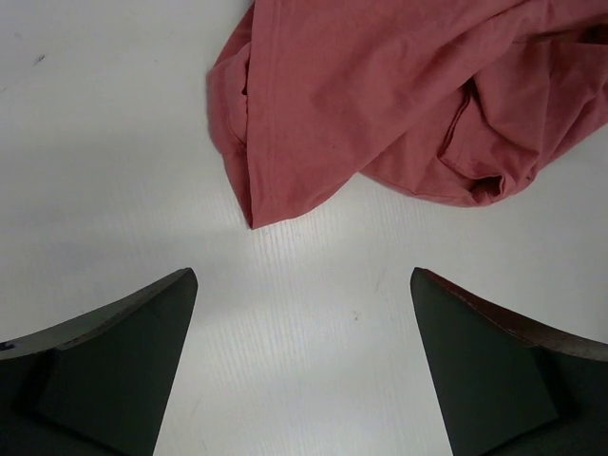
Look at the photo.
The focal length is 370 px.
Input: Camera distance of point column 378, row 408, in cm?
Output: ~36.1 cm
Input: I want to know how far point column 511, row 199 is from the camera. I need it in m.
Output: ~0.410 m
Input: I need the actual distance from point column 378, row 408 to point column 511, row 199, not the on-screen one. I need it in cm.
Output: ~26.6 cm
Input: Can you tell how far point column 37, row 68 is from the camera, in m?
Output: ~0.253 m
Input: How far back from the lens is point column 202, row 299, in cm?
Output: ~29.9 cm
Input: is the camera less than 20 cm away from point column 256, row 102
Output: no
